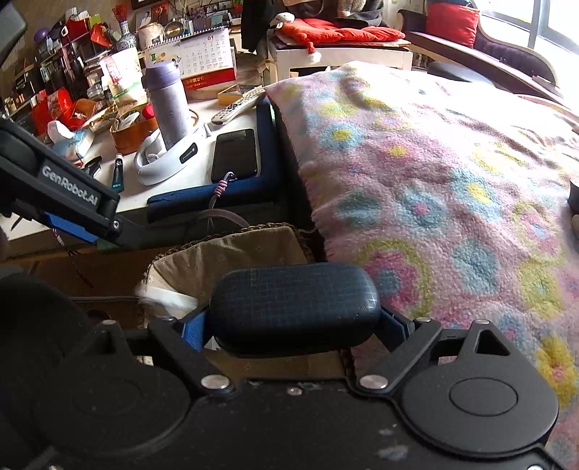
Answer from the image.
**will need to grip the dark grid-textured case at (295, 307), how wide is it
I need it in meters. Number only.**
0.040

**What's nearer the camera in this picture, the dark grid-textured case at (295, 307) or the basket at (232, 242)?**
dark grid-textured case

